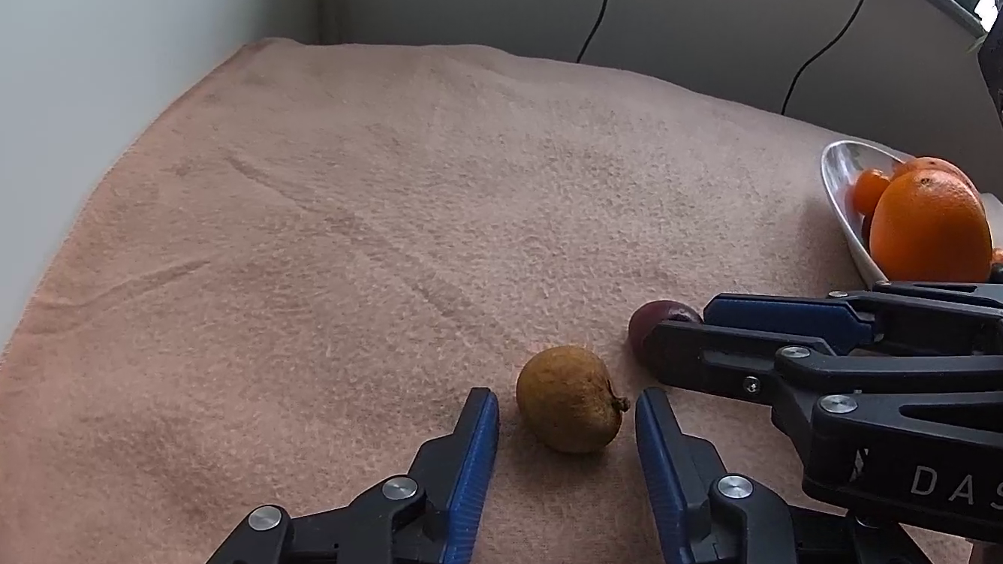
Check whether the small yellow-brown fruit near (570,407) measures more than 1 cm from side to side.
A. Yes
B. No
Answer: A
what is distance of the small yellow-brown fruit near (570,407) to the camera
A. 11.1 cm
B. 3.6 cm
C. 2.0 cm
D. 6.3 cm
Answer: A
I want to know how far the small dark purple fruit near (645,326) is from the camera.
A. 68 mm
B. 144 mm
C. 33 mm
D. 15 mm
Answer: B
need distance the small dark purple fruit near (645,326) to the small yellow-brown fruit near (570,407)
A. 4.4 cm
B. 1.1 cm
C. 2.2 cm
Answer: A
